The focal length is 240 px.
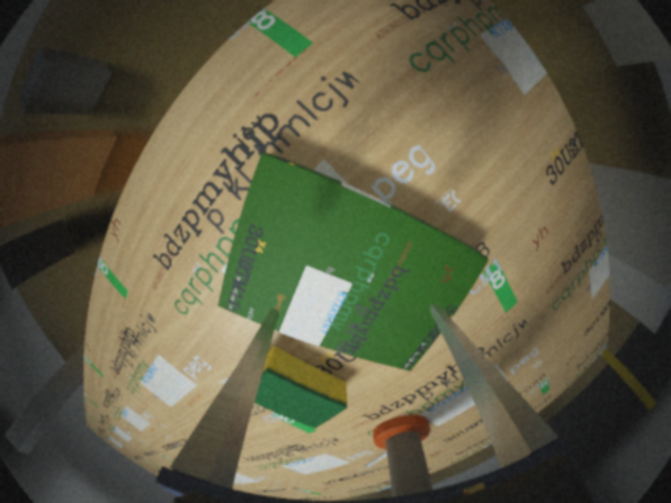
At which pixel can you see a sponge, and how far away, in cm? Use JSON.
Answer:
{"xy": [300, 391], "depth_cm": 21.1}

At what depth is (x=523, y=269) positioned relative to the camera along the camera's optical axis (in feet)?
0.686

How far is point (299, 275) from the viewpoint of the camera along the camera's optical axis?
0.181 metres

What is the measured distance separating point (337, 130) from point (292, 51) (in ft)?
0.258

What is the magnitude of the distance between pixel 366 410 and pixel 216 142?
354 millimetres

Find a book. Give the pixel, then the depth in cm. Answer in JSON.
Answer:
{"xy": [342, 266], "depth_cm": 17.8}

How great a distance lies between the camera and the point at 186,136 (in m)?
0.168

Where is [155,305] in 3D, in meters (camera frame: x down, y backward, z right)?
(0.064, -0.227, -0.211)

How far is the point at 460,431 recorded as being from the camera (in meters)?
0.323

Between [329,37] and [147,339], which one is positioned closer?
[329,37]

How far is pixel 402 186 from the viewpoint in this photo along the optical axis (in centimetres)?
18.4

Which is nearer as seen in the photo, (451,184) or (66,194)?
(451,184)

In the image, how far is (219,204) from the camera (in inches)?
7.45

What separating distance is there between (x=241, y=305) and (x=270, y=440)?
311 millimetres

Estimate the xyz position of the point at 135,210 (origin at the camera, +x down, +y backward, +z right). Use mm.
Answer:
(-42, -189, -204)

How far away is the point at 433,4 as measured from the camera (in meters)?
0.123

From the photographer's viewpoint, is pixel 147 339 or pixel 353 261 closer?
pixel 353 261

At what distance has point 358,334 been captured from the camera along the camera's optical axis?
7.88 inches

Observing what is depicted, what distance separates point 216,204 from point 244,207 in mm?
45
